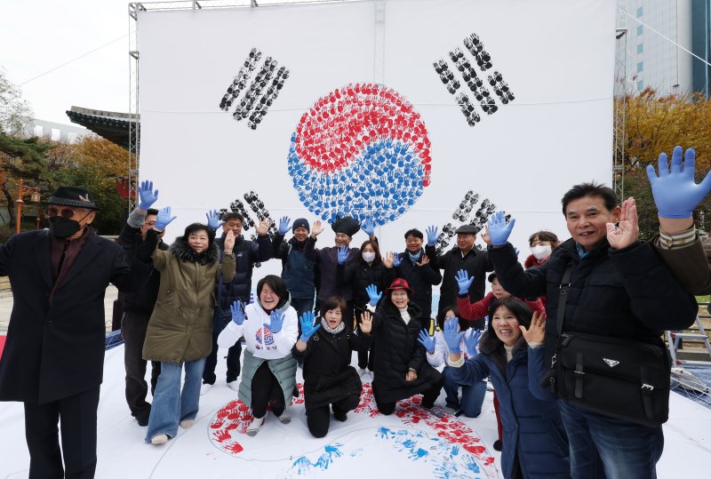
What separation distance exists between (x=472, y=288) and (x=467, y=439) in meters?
1.37

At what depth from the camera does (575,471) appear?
1.29 metres

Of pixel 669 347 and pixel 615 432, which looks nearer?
pixel 615 432

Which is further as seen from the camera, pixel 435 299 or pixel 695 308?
pixel 435 299

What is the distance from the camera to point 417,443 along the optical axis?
7.43ft

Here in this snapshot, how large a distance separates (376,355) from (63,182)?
53.0 ft

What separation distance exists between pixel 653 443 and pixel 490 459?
1.22 meters

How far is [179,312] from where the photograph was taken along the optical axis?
7.55 feet

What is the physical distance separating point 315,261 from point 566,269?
2.53 meters

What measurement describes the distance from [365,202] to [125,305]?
3.56 meters

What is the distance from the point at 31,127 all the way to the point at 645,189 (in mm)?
21723

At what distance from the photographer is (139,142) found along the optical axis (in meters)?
5.94

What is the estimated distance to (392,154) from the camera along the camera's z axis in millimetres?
5332

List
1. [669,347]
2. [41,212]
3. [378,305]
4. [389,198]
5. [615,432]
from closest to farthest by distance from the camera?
[615,432]
[378,305]
[669,347]
[389,198]
[41,212]

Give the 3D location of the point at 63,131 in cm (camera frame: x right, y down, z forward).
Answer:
(-2235, -823, 2748)

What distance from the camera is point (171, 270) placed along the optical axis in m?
2.31

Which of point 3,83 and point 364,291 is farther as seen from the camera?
point 3,83

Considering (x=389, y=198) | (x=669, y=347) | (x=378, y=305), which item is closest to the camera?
(x=378, y=305)

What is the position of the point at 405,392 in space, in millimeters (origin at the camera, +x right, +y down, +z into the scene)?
(366, 1113, 2615)

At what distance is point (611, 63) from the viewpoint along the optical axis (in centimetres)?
492

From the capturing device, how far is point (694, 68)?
20.8 m

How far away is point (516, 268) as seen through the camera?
4.75 ft

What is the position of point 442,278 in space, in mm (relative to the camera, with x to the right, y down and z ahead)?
(861, 388, 3566)
